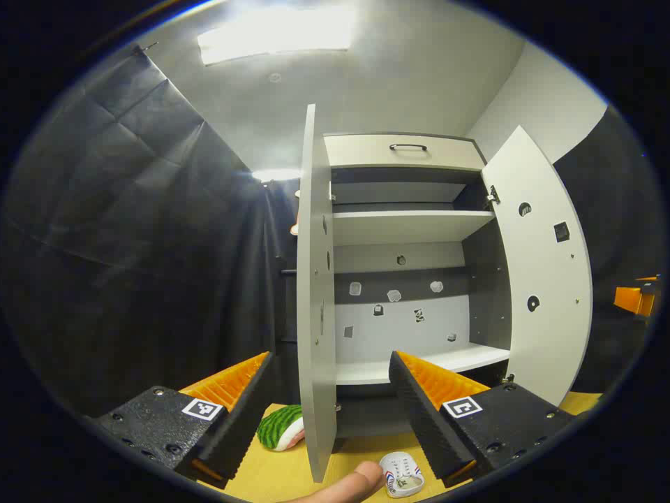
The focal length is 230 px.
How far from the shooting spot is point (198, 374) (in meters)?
0.534

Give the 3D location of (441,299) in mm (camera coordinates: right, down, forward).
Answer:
(368, 186, 693)

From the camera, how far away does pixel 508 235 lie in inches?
17.31

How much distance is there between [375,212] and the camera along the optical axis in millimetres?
549

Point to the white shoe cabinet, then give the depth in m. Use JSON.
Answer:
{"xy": [405, 227], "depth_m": 0.621}

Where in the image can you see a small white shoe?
[401, 476]

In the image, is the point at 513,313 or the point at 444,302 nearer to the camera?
the point at 513,313

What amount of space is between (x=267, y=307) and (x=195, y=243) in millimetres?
471

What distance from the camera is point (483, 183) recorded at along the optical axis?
0.532 m

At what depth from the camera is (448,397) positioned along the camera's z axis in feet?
0.250

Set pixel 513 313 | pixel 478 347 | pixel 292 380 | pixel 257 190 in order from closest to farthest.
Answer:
pixel 513 313, pixel 478 347, pixel 292 380, pixel 257 190

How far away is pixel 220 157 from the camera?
2.683 ft

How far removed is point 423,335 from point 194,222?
90.4 cm

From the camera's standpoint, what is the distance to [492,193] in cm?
48.7

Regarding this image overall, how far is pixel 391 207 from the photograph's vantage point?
0.798 meters

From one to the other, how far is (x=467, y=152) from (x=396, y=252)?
0.469 meters

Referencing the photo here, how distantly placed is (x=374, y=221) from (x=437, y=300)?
39.4 centimetres

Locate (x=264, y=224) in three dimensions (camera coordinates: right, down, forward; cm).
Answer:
(-37.6, -16.3, 113.8)

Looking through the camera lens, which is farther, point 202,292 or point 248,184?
point 248,184
